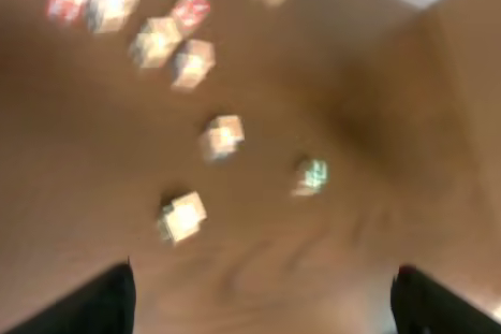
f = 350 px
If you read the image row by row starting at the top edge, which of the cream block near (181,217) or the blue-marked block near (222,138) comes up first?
the blue-marked block
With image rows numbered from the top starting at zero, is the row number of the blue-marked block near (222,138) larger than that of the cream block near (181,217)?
no
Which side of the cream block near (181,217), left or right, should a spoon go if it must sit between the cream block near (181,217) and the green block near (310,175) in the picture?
right
